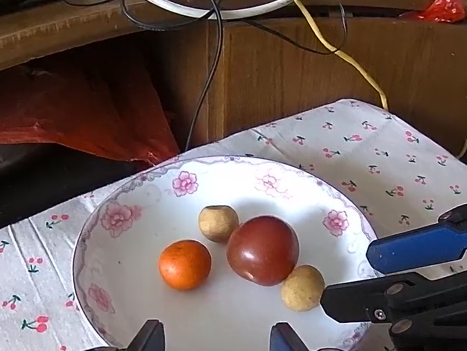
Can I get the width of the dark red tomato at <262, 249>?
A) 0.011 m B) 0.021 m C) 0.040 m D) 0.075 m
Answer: C)
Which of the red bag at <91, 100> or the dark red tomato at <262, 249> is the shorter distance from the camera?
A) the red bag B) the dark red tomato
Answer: B)
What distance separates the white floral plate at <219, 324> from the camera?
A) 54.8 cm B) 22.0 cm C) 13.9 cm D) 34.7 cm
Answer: B)
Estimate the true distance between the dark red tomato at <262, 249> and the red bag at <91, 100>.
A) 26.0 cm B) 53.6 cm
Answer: A)
